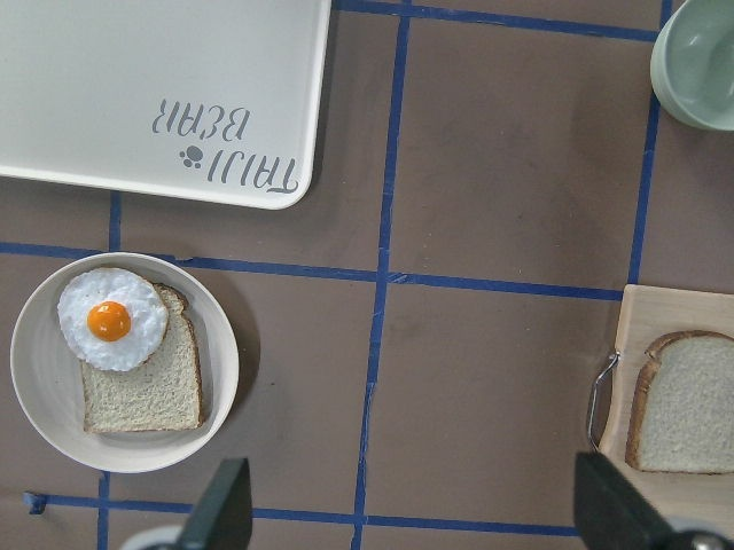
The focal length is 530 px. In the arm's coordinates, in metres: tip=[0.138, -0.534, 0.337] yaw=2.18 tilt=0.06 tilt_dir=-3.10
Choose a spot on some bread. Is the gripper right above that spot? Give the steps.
Bread: pixel (681, 423)
Where the gripper would land: (373, 320)
Error right in the image ≈ 0.284 m
Error up in the image ≈ -0.100 m
Image right, in the arm's axes = (cos(yaw), sin(yaw)) = (cos(2.18), sin(2.18)) = (-0.572, 0.820)
Image up, in the arm's axes = (-sin(yaw), cos(yaw)) = (-0.820, -0.572)
Move = error right · image right + error up · image up = 0.284 · (-0.572, 0.820) + (-0.100) · (-0.820, -0.572) = (-0.080, 0.290) m
Goal = tip + move = (0.138, -0.534) + (-0.080, 0.290) = (0.058, -0.244) m
Length of the move = √((-0.080)² + 0.290²) = 0.301 m
Lined up (within 0.02 m)? 0.301 ≥ 0.02, so no
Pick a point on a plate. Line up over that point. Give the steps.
Plate: pixel (44, 367)
Where the gripper would land: (373, 320)
Error right in the image ≈ -0.300 m
Error up in the image ≈ -0.033 m
Image right, in the arm's axes = (cos(yaw), sin(yaw)) = (cos(2.18), sin(2.18)) = (-0.572, 0.820)
Image up, in the arm's axes = (-sin(yaw), cos(yaw)) = (-0.820, -0.572)
Move = error right · image right + error up · image up = -0.300 · (-0.572, 0.820) + (-0.033) · (-0.820, -0.572) = (0.199, -0.227) m
Goal = tip + move = (0.138, -0.534) + (0.199, -0.227) = (0.337, -0.761) m
Length of the move = √(0.199² + (-0.227)²) = 0.302 m
Already lined up (within 0.02 m)? 0.302 ≥ 0.02, so no
